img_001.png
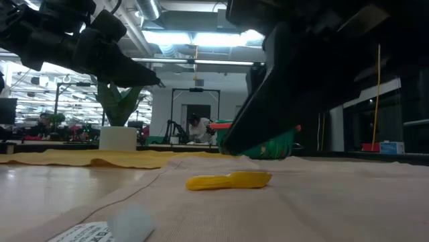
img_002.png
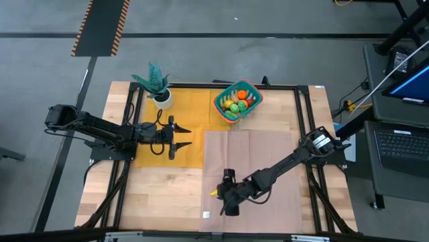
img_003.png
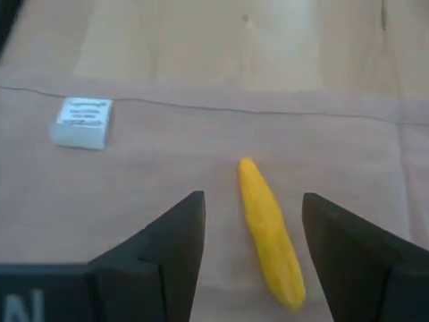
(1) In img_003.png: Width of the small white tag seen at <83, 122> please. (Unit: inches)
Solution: 1.1in
